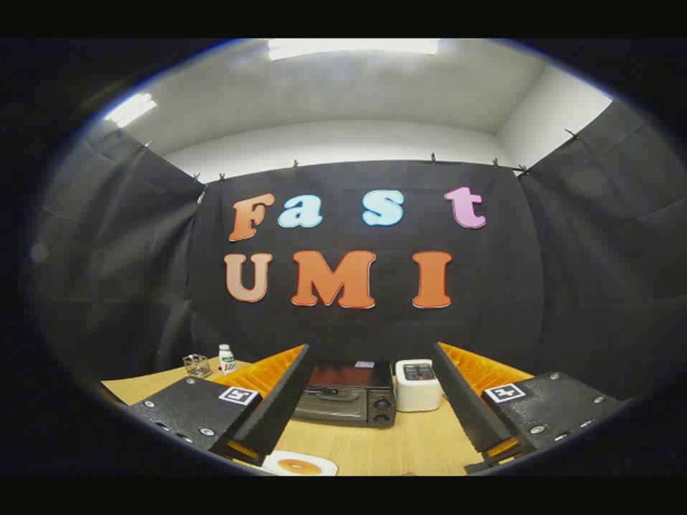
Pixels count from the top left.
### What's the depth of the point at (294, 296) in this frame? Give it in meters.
~0.962 m

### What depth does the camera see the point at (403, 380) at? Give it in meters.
~0.488 m

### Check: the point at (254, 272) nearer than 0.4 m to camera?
no

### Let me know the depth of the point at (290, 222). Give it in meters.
~1.053 m

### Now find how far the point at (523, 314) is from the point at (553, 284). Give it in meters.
~0.224 m

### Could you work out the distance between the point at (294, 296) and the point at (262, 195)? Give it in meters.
~0.616 m

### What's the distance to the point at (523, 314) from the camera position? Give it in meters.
~0.765 m

